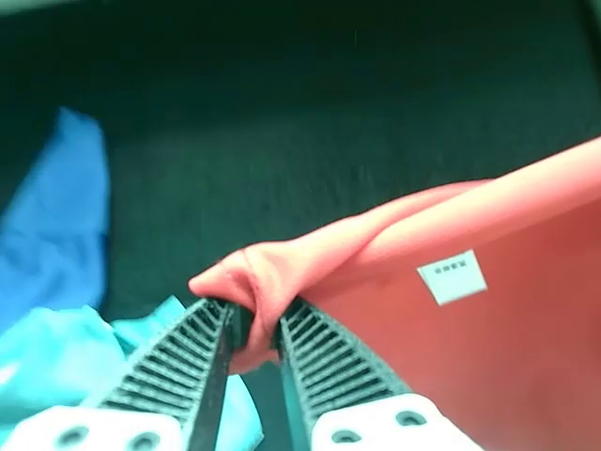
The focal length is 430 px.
The surface at x=577, y=20 and the surface at x=353, y=382 sit about 43.1cm from each other.
From the surface at x=347, y=93 to the surface at x=39, y=368 it is 31.0cm.
The surface at x=377, y=40 lies at a distance from the surface at x=343, y=54 of about 3.4cm.
The camera's distance to the surface at x=343, y=54 comes out to 38.8cm.
From the viewpoint of this photo, the surface at x=577, y=20 is 37.6cm away.
Comparing how far the surface at x=39, y=368 and the surface at x=347, y=93 are from the camera, the nearer is the surface at x=39, y=368.
Comparing how far the surface at x=377, y=40 and the surface at x=353, y=382 are from the camera, the nearer is the surface at x=353, y=382.
